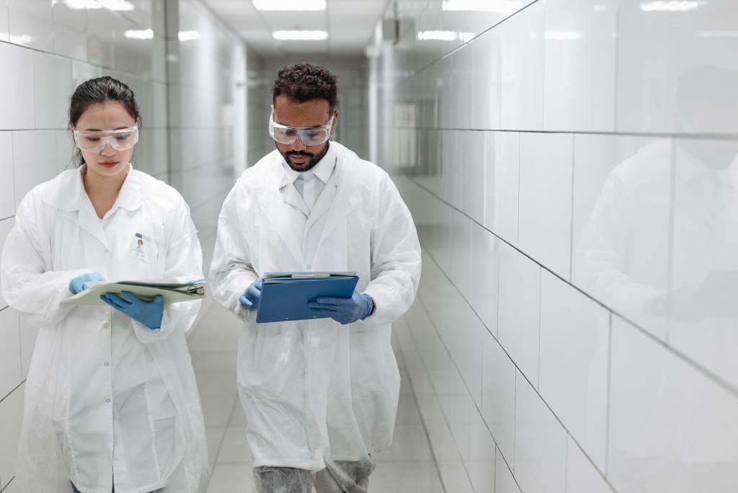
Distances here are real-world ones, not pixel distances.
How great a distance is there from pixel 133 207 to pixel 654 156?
1573 mm

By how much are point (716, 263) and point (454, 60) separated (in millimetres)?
2471

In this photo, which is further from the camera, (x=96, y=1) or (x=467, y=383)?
(x=96, y=1)

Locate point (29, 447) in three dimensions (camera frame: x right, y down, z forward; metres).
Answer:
(-0.97, 0.57, 2.22)

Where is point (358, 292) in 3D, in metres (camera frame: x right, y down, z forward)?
(-0.03, 0.14, 2.38)

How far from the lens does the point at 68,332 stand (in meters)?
2.21

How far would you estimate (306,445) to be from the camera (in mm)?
2469

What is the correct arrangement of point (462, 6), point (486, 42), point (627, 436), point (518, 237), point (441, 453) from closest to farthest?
1. point (627, 436)
2. point (518, 237)
3. point (486, 42)
4. point (462, 6)
5. point (441, 453)

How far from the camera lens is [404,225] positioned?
2.55 meters

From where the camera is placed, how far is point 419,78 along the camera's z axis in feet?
16.1

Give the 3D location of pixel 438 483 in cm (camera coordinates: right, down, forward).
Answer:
(31, 107, 351)

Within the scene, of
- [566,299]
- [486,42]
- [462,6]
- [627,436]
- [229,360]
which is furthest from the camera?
[229,360]

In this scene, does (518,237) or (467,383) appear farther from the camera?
(467,383)

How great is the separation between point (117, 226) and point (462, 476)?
1717 mm

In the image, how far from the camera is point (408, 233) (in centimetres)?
254

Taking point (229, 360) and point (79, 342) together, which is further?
point (229, 360)

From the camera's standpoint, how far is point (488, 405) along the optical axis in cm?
267

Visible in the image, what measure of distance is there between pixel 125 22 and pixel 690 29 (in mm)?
4350

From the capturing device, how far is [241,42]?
11.4 m

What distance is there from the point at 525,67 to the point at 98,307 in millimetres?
1369

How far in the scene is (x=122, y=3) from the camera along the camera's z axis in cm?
480

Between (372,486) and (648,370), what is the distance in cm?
251

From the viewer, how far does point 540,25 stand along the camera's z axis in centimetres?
194
